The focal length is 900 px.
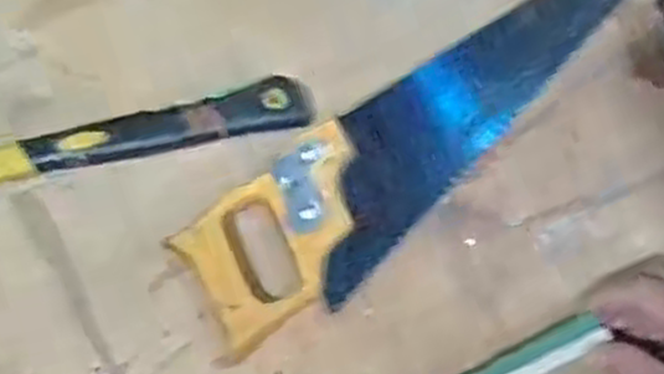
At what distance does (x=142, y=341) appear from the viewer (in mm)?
580

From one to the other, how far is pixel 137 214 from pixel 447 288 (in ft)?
0.678

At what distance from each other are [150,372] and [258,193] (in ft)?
0.430

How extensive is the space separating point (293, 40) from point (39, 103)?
18.2cm

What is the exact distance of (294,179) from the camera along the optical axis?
588 millimetres

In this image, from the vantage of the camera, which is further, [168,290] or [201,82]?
[201,82]

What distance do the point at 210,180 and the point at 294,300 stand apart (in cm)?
9.6

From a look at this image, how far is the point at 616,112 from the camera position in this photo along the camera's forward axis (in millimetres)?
613

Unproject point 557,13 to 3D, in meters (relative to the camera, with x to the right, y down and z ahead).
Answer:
(0.161, -0.124, 0.636)

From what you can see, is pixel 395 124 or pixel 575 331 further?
pixel 395 124

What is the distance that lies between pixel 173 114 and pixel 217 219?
82 millimetres

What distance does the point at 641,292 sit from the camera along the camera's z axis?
0.505 m

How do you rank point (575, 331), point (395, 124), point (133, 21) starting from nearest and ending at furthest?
point (575, 331)
point (395, 124)
point (133, 21)

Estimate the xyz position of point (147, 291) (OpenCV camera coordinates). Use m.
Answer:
(-0.117, 0.067, 0.585)

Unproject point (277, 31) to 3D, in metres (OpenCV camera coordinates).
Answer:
(-0.039, -0.114, 0.675)

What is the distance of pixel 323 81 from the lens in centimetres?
66.0

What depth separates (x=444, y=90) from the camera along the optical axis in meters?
0.611

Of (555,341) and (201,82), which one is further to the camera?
(201,82)

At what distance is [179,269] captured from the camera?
0.585 m

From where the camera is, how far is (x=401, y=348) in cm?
56.9

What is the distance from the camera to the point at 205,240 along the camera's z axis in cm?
58.3

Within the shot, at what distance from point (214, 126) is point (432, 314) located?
0.190m

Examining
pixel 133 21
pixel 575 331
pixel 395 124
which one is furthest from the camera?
pixel 133 21
